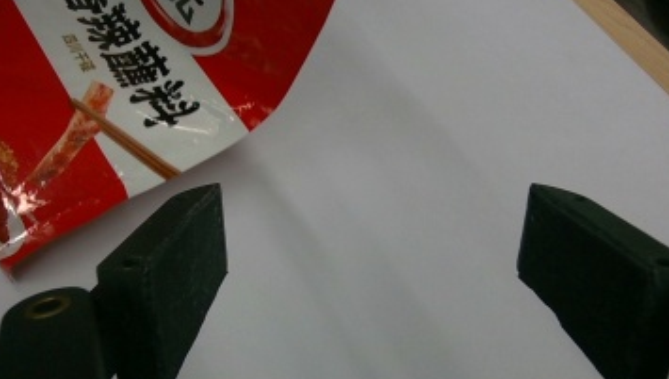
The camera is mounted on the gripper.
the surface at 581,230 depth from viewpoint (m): 0.08
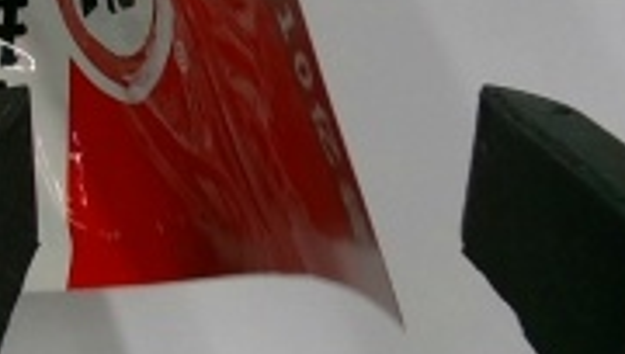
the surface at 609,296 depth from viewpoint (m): 0.08
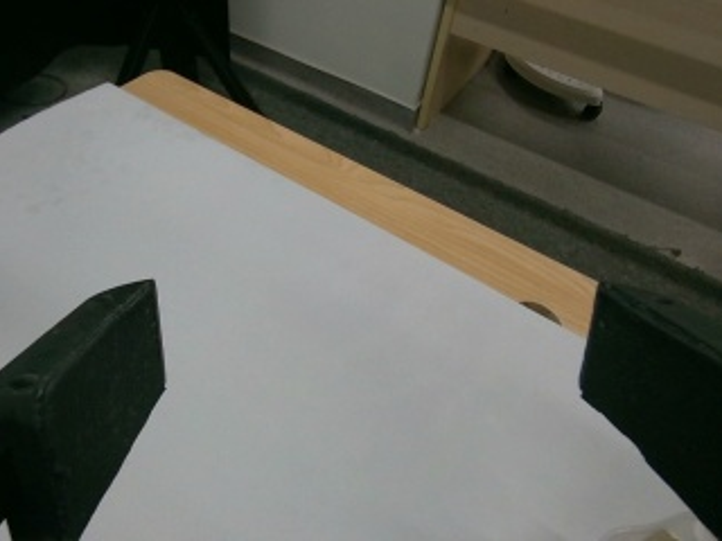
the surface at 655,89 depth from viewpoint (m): 1.22
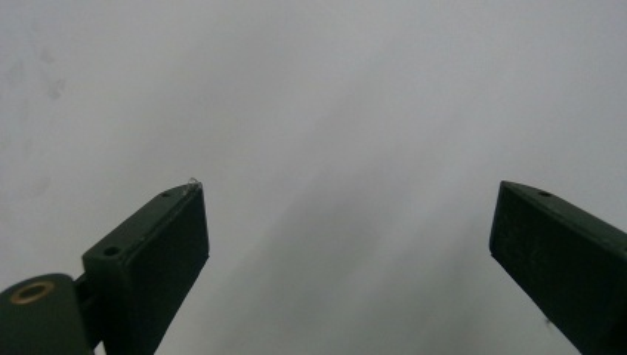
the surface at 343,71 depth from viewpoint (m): 0.16
